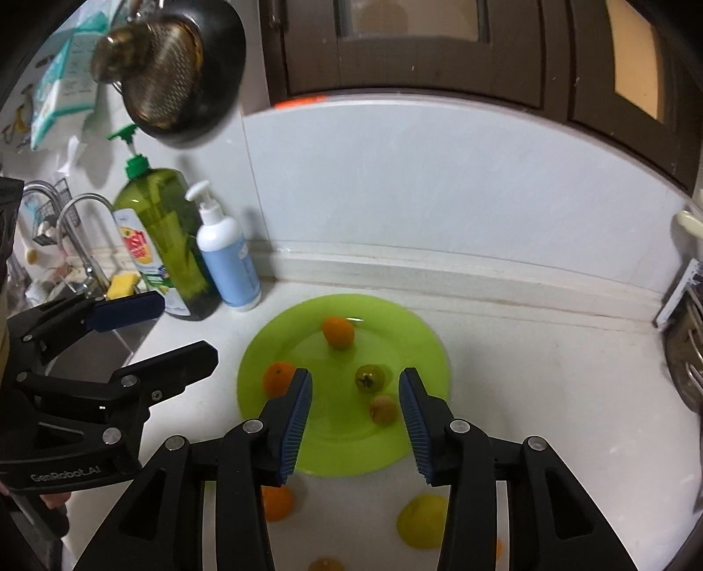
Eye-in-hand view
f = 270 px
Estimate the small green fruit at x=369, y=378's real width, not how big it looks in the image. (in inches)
1.1 inches
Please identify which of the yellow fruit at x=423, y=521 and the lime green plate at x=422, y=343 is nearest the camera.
the yellow fruit
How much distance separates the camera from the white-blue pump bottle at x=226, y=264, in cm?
30.2 centimeters
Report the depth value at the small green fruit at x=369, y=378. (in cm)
24.8 centimeters
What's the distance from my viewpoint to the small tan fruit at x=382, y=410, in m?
0.226 meters
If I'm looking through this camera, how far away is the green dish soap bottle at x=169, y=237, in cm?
26.6 centimeters
